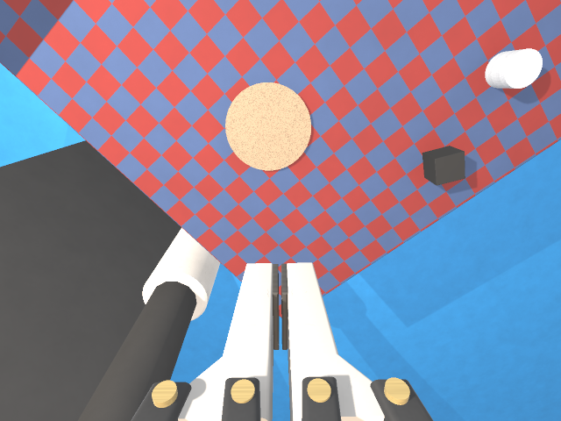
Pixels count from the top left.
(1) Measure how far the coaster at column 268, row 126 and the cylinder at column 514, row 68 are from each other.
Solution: 25.2 cm
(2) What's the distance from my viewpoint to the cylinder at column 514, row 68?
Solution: 29.5 cm
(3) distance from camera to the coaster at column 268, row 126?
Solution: 34.1 cm
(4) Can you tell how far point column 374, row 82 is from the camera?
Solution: 32.7 cm
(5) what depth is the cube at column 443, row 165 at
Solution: 33.2 cm
